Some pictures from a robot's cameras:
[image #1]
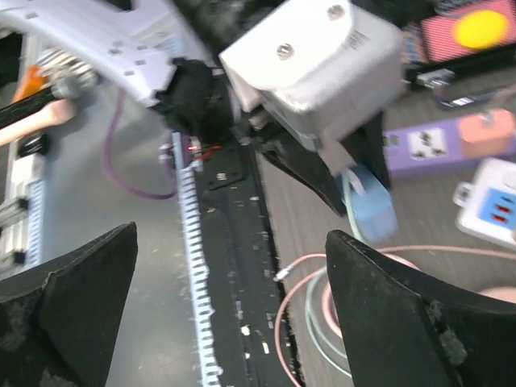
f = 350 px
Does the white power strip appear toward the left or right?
right
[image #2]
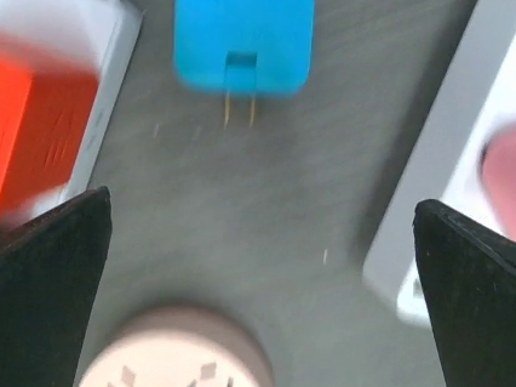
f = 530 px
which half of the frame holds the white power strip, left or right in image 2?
left
